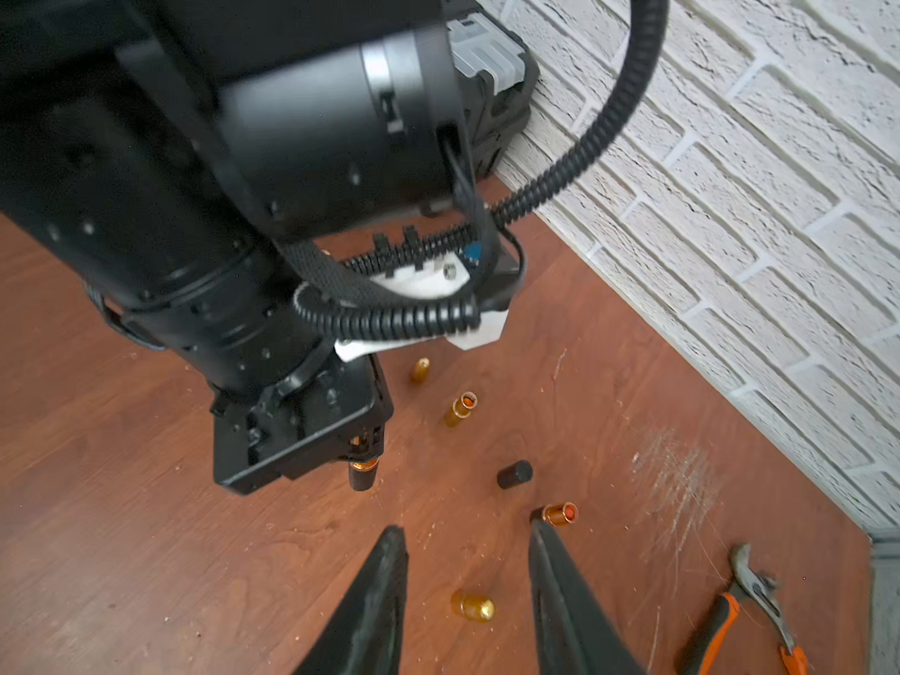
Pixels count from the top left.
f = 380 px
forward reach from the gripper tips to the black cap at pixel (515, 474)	21.7 centimetres
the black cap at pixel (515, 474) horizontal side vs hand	right
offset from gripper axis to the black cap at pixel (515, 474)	right 3.7 centimetres, down 19.8 centimetres
